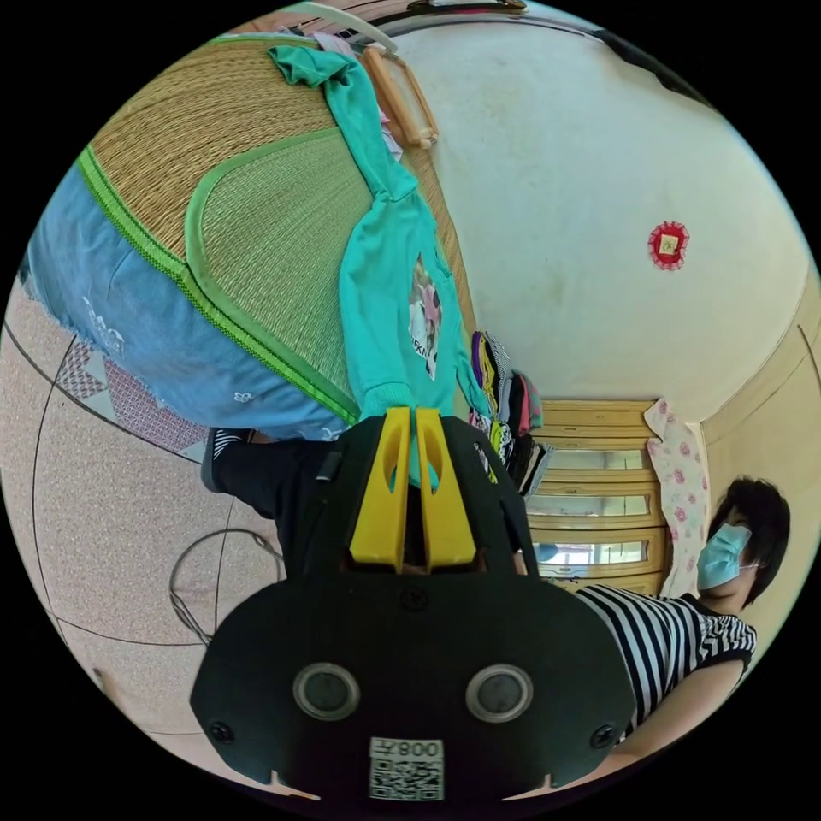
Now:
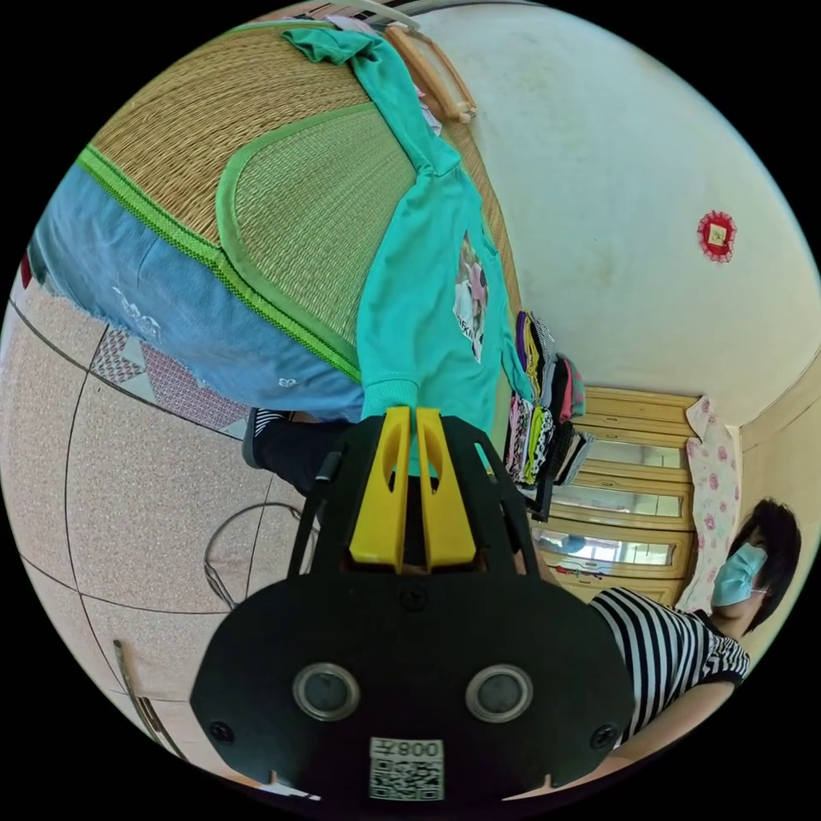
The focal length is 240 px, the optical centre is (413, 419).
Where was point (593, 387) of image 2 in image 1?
[550, 400]
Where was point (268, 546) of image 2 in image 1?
[232, 575]
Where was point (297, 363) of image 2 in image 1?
[252, 376]
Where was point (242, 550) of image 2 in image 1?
[207, 578]
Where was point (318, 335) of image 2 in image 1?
[271, 349]
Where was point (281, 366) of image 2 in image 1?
[237, 379]
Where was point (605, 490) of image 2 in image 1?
[570, 497]
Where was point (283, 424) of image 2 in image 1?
[241, 446]
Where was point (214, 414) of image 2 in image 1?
[172, 435]
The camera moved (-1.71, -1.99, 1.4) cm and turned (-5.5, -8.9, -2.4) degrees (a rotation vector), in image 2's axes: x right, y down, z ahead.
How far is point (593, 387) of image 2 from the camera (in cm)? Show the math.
In image 1: (550, 400)
Lens distortion: too large to triangulate
Depth: about 228.7 cm
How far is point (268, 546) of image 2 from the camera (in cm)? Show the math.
In image 1: (232, 575)
Lens distortion: too large to triangulate
Depth: about 97.8 cm
